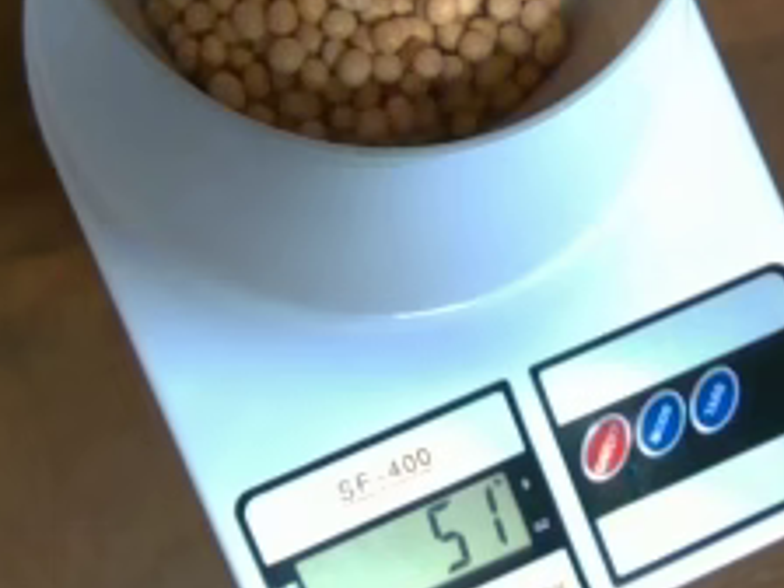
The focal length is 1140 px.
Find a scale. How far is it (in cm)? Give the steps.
Location: (498, 449)
Endpoints: (135, 349), (733, 92)
Size in pixels = sqrt((733 - 135)^2 + (349 - 92)^2) = 651 px
Real size ≈ 15.1 cm
Depth = focal length * real size / size in pixels = 1140 * 15.1 / 651 = 26.4 cm
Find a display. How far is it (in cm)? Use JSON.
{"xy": [456, 533], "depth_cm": 26.0}
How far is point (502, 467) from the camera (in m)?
0.26
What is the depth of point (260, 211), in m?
0.22
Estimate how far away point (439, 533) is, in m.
0.26
